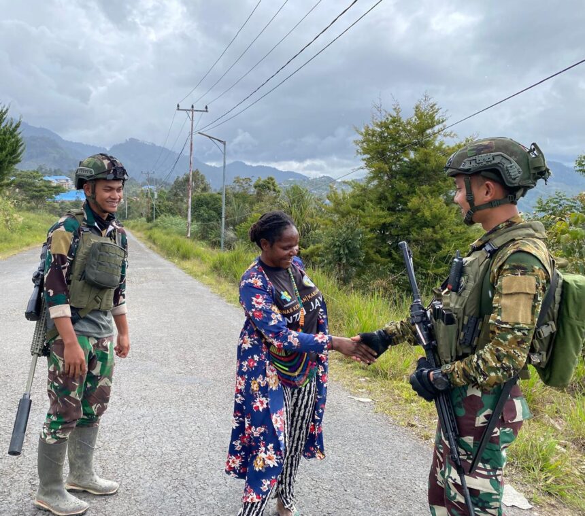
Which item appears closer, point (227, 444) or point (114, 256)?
point (114, 256)

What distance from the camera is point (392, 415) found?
392cm

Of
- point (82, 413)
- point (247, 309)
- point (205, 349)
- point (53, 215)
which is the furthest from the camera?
point (53, 215)

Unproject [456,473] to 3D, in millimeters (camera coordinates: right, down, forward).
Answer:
(632, 830, 1750)

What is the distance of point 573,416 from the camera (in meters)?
3.54

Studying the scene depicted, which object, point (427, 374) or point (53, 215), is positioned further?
point (53, 215)

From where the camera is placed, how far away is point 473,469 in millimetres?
1704

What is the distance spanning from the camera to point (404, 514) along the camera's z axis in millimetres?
2527

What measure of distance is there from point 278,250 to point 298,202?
15380 millimetres

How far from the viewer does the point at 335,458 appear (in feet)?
10.4

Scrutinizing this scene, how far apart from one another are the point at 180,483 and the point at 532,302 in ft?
7.61

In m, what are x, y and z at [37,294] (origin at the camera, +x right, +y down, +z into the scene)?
(-1.34, 0.19, 2.40)

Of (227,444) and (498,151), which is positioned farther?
(227,444)

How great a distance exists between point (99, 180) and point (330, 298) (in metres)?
5.17

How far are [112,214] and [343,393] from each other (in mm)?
2852

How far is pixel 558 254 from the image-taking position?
481cm

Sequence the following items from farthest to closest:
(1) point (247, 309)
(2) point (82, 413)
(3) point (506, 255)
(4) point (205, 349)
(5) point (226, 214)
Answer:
1. (5) point (226, 214)
2. (4) point (205, 349)
3. (2) point (82, 413)
4. (1) point (247, 309)
5. (3) point (506, 255)

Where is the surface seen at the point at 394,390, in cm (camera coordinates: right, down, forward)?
(99, 128, 439)

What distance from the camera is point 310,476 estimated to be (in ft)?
9.61

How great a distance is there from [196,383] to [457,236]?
1234 centimetres

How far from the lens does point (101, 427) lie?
3.52 m

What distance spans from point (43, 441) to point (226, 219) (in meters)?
27.9

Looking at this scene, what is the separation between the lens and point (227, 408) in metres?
4.01
